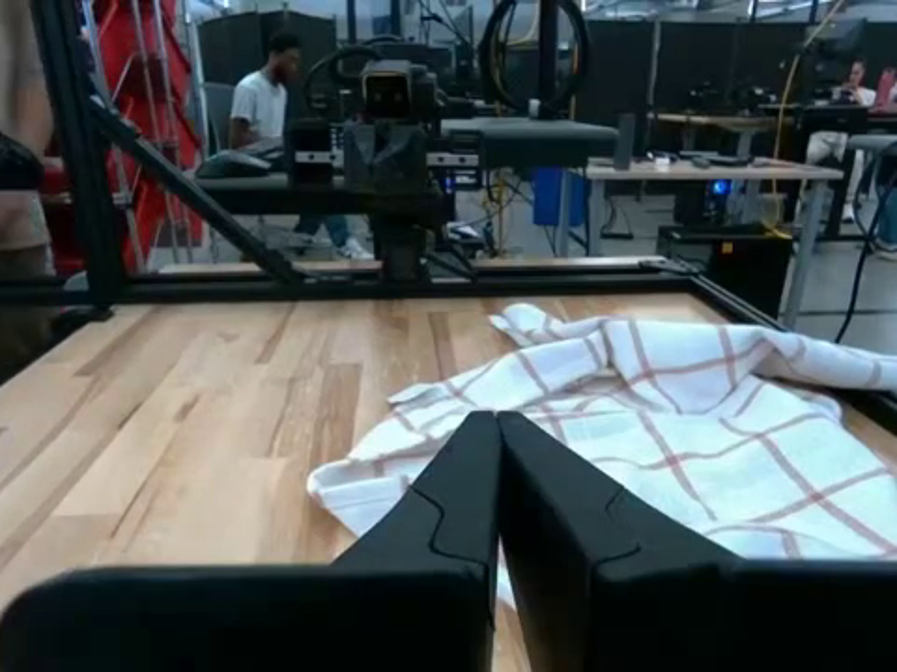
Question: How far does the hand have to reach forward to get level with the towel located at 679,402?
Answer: approx. 13.4 inches

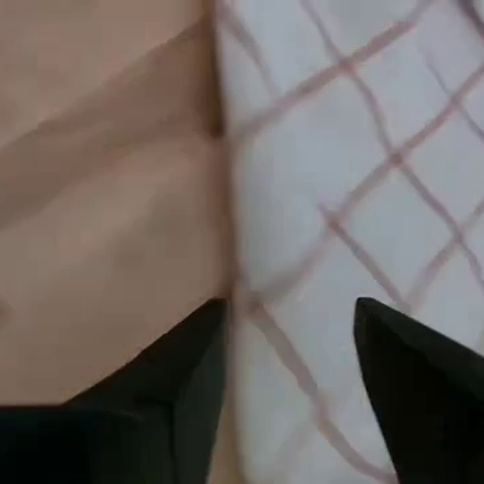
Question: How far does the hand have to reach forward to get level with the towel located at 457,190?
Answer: approx. 5.5 inches

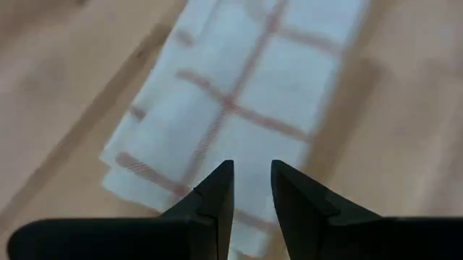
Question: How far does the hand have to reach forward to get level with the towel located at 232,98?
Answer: approx. 2.0 inches

